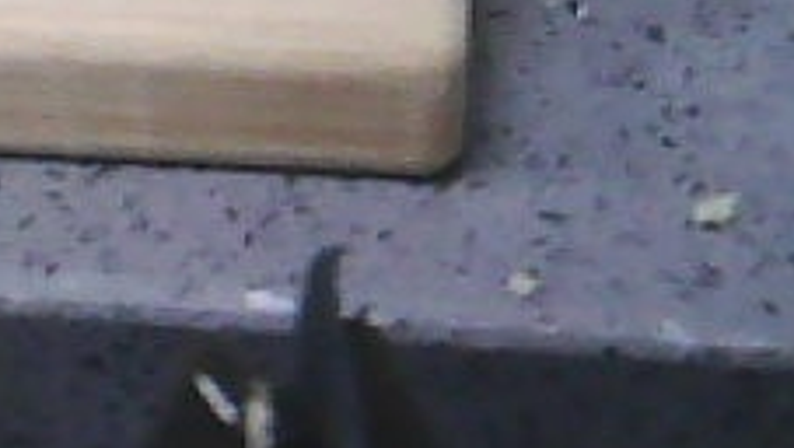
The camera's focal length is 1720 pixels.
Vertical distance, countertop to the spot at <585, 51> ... 0 millimetres.
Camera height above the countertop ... 129 millimetres.
